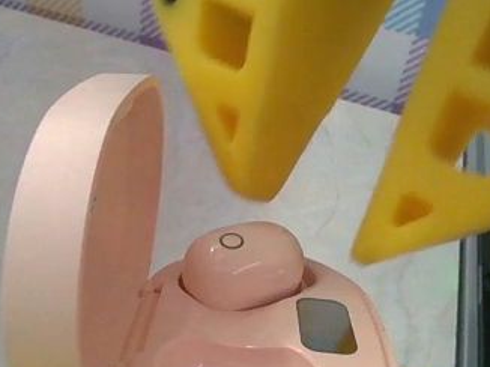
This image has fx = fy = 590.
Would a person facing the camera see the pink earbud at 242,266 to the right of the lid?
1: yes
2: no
2
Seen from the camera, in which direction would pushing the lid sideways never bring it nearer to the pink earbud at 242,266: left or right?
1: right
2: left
2
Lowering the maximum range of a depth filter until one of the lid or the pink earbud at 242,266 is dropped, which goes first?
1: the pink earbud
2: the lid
1
